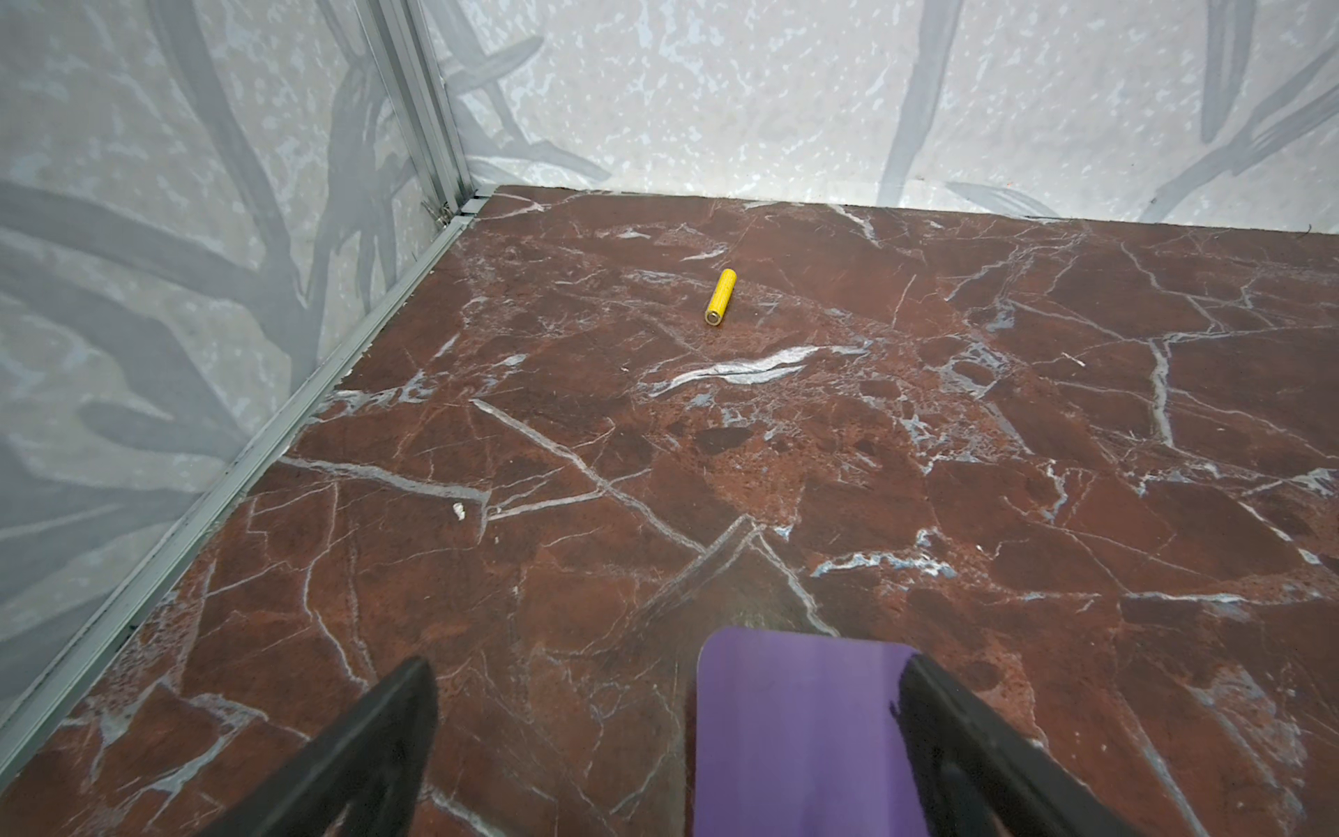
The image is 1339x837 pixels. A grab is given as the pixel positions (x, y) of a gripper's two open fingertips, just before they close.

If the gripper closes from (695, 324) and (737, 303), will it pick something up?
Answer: No

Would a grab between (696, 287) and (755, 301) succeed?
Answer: Yes

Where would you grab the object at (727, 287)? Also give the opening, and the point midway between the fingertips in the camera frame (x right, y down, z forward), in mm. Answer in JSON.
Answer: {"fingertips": [[698, 296], [746, 306]], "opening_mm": 31, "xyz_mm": [34, -67, 292]}

